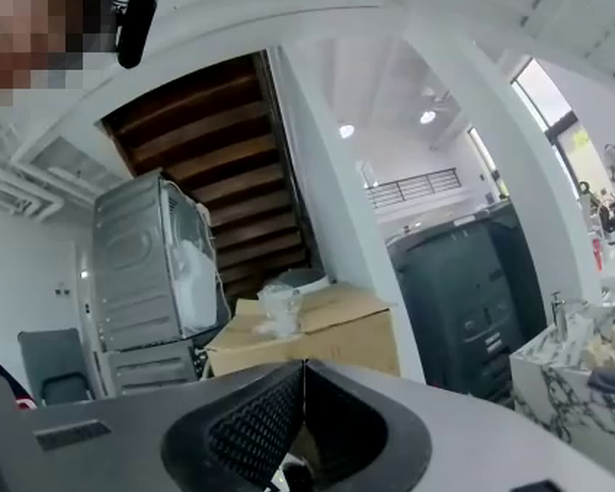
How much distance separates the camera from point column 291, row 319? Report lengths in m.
~0.681 metres
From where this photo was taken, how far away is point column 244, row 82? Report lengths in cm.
~134.5 centimetres
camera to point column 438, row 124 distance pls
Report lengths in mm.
~5148 millimetres
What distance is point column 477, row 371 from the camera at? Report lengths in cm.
~76.4 centimetres
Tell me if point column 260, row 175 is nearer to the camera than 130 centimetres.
no
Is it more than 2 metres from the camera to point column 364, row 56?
yes
